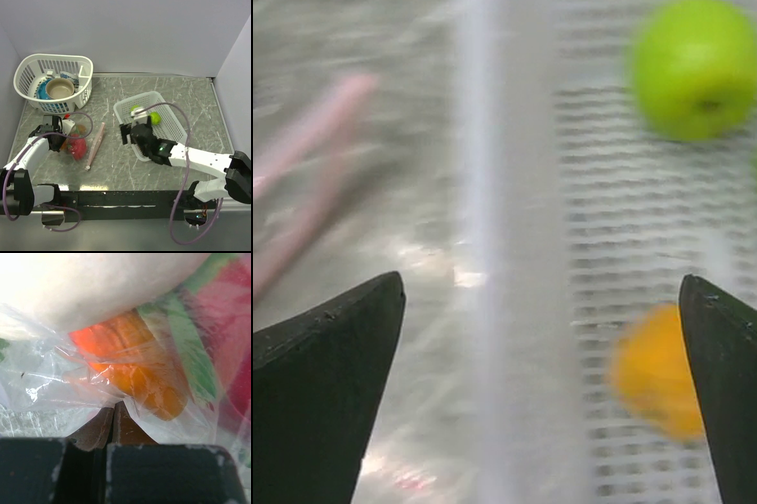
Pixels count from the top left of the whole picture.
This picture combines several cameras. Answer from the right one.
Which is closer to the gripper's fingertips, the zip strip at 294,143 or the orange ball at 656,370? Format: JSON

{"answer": "orange ball"}

